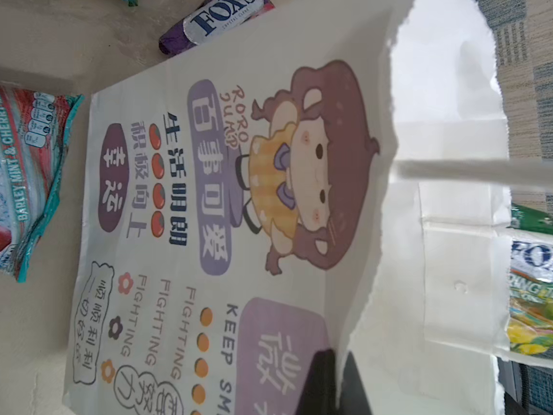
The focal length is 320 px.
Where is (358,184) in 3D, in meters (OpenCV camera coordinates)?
(0.024, -0.007, 0.092)

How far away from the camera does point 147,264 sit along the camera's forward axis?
195mm

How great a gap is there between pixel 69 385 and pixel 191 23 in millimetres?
285

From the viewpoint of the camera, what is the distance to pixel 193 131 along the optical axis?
0.528 ft

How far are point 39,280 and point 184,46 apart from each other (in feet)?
0.705

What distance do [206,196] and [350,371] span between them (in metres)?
0.097

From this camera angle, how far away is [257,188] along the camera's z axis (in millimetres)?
127

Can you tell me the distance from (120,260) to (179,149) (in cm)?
8.7

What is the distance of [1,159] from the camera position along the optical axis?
247 mm

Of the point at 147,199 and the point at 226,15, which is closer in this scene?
the point at 147,199

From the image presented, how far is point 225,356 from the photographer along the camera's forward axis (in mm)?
134

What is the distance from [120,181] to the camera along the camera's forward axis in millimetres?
231

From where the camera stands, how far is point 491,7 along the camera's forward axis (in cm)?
54.6

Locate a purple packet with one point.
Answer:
(219, 9)

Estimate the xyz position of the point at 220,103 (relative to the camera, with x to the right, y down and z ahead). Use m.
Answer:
(-0.023, -0.042, 0.144)

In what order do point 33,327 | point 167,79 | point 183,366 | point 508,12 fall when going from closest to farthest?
point 183,366
point 167,79
point 33,327
point 508,12

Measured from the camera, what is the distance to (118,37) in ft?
1.000

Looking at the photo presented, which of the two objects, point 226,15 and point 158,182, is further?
point 226,15
